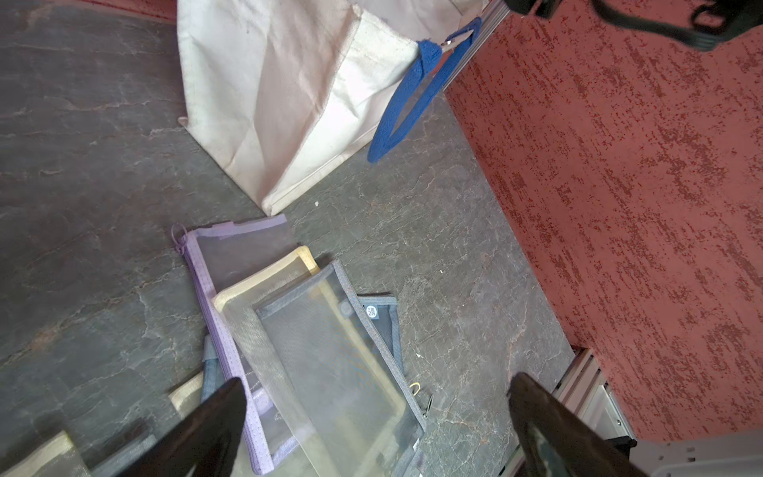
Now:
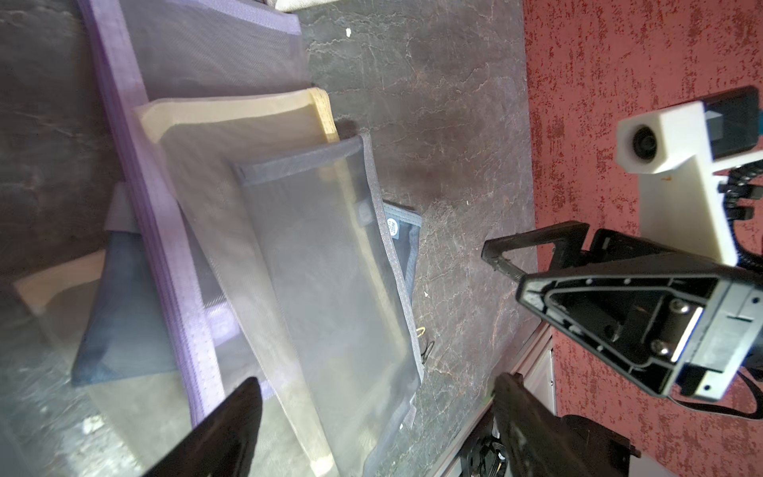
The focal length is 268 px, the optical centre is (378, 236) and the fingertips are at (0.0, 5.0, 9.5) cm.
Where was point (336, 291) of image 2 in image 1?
[333, 367]
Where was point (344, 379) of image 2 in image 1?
[351, 431]
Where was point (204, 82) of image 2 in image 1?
[239, 271]
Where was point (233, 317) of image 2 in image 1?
[267, 396]
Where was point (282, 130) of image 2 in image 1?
[283, 279]
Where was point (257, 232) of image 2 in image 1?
[273, 342]
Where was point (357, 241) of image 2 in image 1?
[343, 329]
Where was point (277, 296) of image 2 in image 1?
[292, 378]
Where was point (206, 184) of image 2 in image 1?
[245, 324]
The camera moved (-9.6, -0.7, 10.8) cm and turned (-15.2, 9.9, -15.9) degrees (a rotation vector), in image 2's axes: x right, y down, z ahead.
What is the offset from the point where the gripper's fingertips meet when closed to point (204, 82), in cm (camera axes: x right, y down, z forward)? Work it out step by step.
Match in image 1: (239, 271)
Lens distortion: small, but non-square pixels can throw off triangulation
Depth ≈ 15.4 cm
Right of the camera ≈ -10.1 cm
Down from the camera ≈ -8.3 cm
Offset = (right, down, depth) − fingertips = (-10.1, -8.3, 15.4) − (0.0, 5.0, 9.5) = (-10.1, -13.3, 5.9) cm
Is that point where the fingertips would close? no
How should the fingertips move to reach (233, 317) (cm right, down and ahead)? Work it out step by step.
Match in image 1: (267, 396)
Lens distortion: small
With the camera's turn undone = (267, 396) rotated by (15.2, -9.9, 15.9) degrees = (192, 281)
Shift in x = 192 − 233 = -41 px
Pixels from centre = 192 − 378 = -186 px
Depth = (focal length × move right − pixels from centre × move ahead) / shift = (268 × (-9.6) − (-186) × 10.8) / (-41) = (-2572.8 − (-2008.8)) / (-41) = -564 / (-41) = 13.8 cm
Right of the camera ≈ -7.6 cm
Down from the camera ≈ 3.9 cm
Offset = (right, down, depth) − fingertips = (-7.6, 3.9, 13.8) − (0.0, 5.0, 9.5) = (-7.6, -1.1, 4.3) cm
Is that point where the fingertips would close? no
